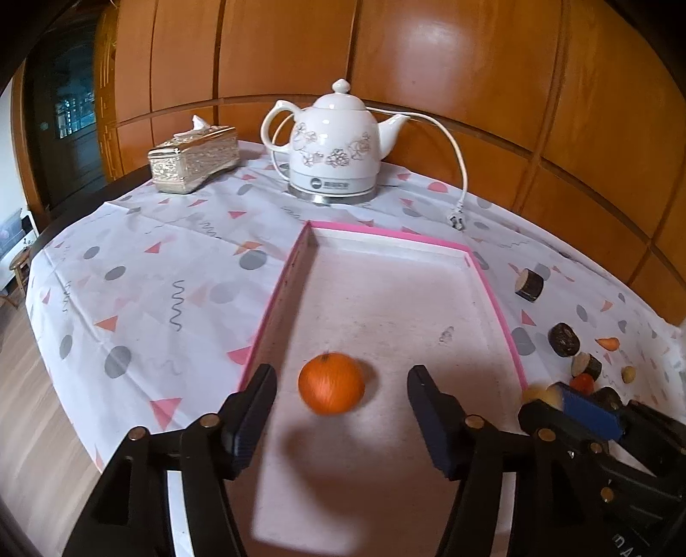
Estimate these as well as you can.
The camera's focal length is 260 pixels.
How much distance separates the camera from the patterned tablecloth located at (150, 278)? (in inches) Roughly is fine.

9 inches, roughly.

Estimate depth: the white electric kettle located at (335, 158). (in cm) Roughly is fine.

About 33 centimeters.

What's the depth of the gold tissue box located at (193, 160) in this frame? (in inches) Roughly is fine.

Close to 15 inches.

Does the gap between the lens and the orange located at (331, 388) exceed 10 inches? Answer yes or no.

no

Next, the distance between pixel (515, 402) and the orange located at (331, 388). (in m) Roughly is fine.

approx 0.14 meters

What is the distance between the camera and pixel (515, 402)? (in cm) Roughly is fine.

15 centimeters, roughly.

